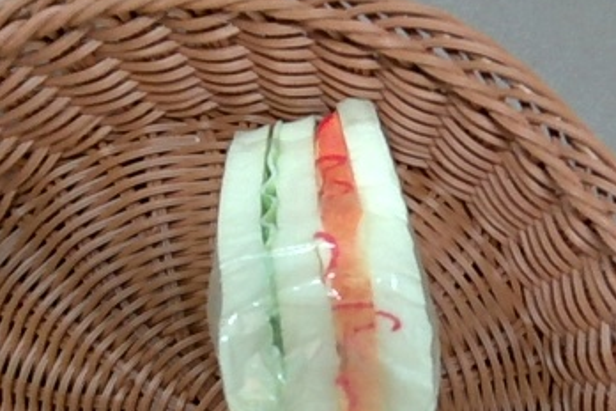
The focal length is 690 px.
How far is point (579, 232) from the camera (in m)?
0.200
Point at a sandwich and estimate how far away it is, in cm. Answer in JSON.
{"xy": [328, 367], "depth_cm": 14.3}
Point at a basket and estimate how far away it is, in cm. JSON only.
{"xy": [9, 294], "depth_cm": 23.6}
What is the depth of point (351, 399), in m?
0.140
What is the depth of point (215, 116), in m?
0.231
